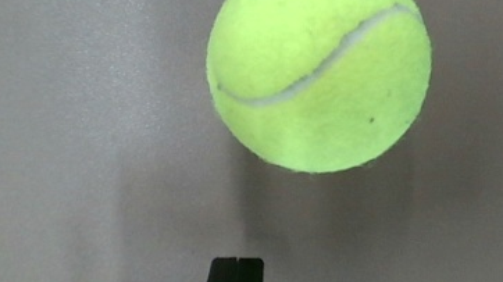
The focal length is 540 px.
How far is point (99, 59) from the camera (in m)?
0.18
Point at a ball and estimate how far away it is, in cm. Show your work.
Position in the image: (318, 52)
Endpoints: (206, 61), (430, 61)
Size in the image = 430 - 206 = 224 px
Real size: about 6.1 cm
Distance = focal length * real size / size in the image = 540 * 6.1 / 224 = 14.7 cm
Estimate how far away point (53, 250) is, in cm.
18.5
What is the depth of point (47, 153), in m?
0.18
